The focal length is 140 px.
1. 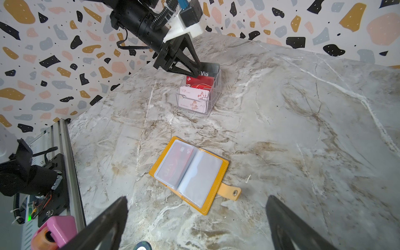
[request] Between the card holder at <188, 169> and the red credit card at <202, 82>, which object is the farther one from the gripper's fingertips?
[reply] The red credit card.
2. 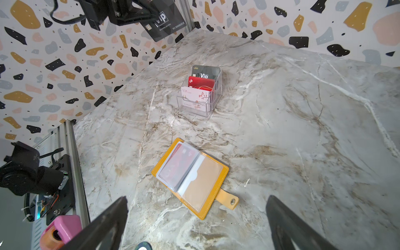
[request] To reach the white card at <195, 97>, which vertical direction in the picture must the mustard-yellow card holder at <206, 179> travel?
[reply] Up.
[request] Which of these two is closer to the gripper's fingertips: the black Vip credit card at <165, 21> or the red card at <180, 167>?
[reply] The red card.
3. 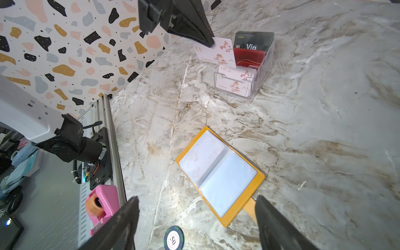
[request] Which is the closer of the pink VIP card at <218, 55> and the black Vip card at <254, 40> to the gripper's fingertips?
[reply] The pink VIP card.
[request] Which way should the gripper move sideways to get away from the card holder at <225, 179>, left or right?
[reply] Left.
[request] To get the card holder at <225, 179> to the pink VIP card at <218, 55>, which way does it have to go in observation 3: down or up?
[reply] Up.
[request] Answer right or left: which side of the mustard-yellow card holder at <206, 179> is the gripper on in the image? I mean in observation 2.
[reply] Left.
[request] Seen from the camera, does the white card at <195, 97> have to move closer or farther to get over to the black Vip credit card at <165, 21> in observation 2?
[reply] Closer.
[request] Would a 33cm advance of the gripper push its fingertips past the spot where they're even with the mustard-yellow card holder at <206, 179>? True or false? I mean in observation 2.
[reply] True.
